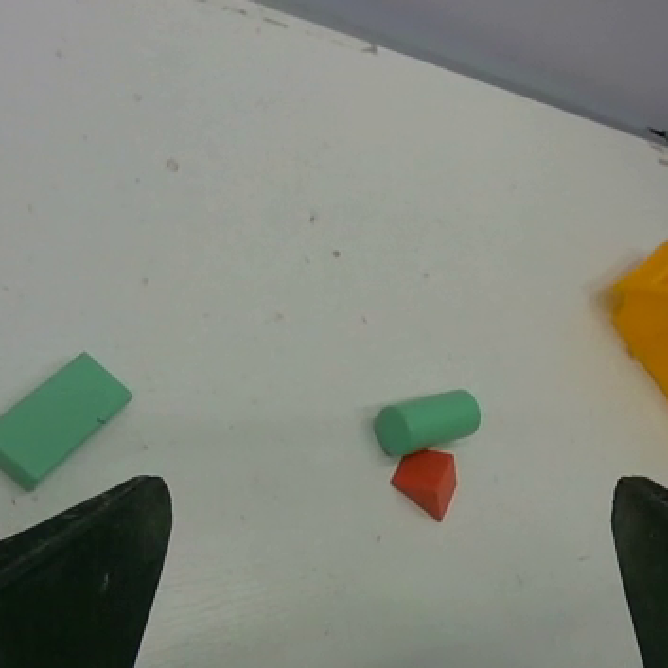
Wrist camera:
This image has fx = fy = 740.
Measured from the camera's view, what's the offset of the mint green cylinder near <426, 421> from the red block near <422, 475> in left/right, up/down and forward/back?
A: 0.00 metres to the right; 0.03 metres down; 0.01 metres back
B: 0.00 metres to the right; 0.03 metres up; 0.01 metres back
B: 0.00 metres to the right; 0.03 metres up; 0.01 metres back
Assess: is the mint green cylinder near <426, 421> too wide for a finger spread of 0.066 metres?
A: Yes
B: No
B: No
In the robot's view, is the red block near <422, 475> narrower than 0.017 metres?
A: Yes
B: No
B: No
